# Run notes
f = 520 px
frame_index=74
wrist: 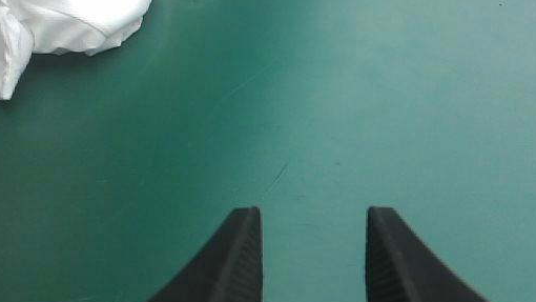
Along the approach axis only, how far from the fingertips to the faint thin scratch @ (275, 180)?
198 millimetres in the pointing direction.
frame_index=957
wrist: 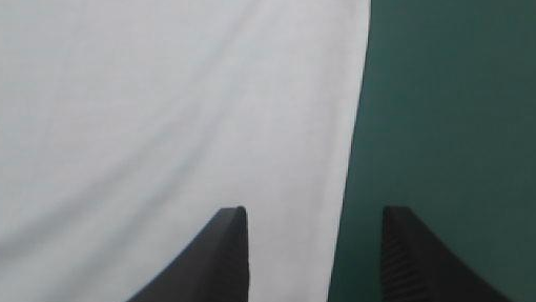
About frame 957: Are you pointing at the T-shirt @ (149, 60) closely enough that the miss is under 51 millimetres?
No.
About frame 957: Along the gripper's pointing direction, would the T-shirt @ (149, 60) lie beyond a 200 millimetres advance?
No.
